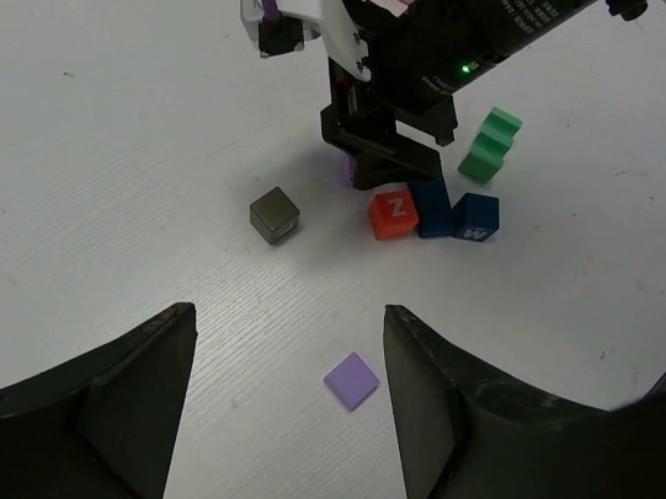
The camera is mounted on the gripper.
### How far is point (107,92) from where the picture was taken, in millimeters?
Approximately 423 millimeters.

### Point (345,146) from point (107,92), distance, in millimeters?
Around 252 millimeters, point to point.

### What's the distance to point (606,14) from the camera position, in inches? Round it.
22 inches from the camera.

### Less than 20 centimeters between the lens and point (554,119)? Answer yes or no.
no

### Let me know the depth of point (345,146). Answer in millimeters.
Close to 307 millimeters.

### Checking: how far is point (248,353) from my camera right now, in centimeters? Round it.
36 centimeters or so.

